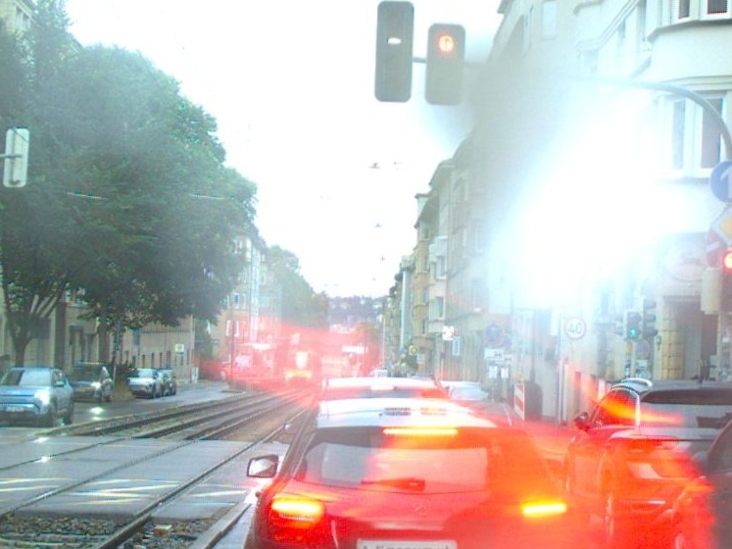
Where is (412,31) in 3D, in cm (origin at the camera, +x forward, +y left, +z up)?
(2199, -64, 317)

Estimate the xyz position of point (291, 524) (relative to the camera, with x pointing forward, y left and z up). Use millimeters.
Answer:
(7577, 357, -1148)

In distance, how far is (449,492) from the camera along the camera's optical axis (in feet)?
24.6

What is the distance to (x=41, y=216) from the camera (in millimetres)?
54713

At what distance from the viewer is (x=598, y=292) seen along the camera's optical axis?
46.7 m

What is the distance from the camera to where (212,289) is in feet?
260

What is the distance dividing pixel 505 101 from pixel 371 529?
219 feet

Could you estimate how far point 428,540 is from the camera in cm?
744

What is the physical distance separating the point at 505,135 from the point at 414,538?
66.4m

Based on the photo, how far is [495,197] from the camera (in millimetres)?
73317

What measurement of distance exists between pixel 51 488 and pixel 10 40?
133 ft

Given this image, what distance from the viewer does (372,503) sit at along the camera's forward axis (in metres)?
7.53

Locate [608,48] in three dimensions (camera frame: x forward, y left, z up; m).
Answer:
(47.37, -7.21, 6.39)

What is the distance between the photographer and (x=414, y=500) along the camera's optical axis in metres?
7.52

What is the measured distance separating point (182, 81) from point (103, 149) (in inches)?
915

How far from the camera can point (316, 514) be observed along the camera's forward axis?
7585mm
